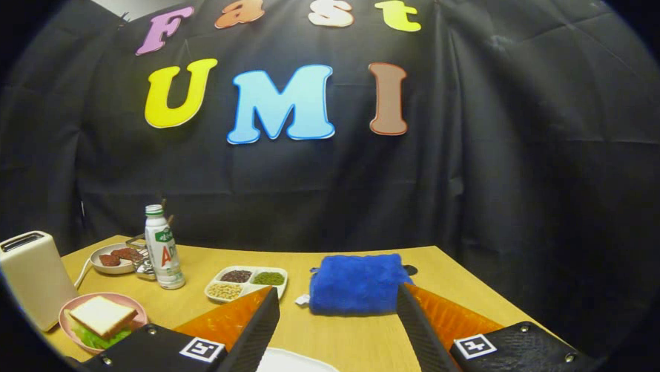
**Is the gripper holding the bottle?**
No, the bottle is standing on the table.

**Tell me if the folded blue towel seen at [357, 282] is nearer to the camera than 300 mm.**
no

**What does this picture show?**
It shows a two-fingered gripper facing a wooden table with food, a bottle and a blue cloth, in front of a black curtain decorated with colorful letters.

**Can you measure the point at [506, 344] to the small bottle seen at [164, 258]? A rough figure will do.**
approx. 518 mm

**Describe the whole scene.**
A gripper with orange and black fingers reaches over a light wooden table holding a blue cloth, a divided white dish of beans or grains, a white bottle and a sandwich on a pink plate. A white appliance that looks like a toaster stands at the left, near a bowl of dark reddish-brown food. Behind the table, a black curtain carries colorful letters spelling "Fast UMI".

